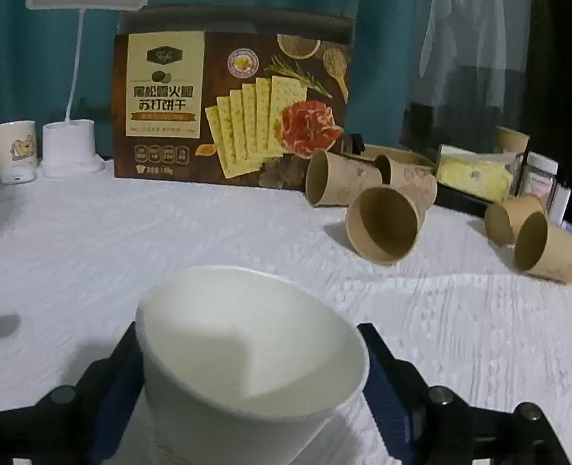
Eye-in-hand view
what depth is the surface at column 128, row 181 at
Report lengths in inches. 17.6
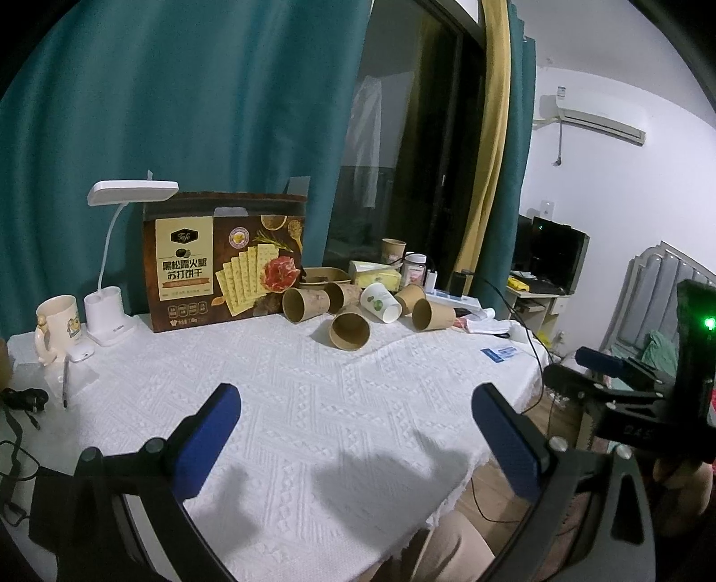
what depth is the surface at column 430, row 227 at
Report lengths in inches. 50.9
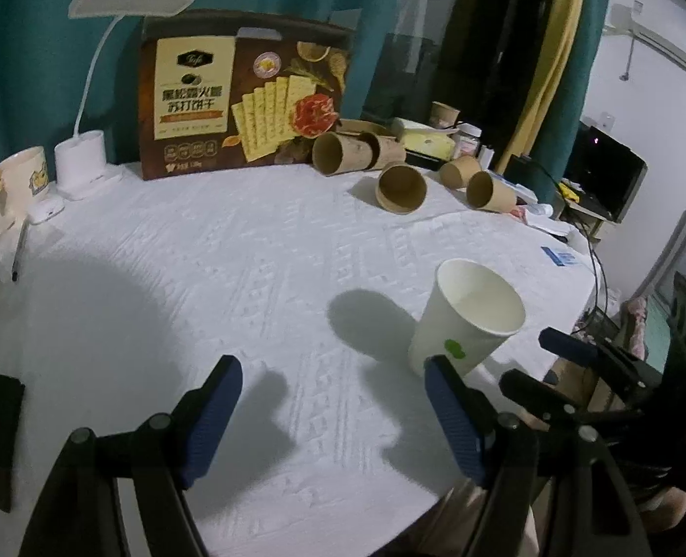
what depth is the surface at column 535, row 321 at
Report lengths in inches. 12.5
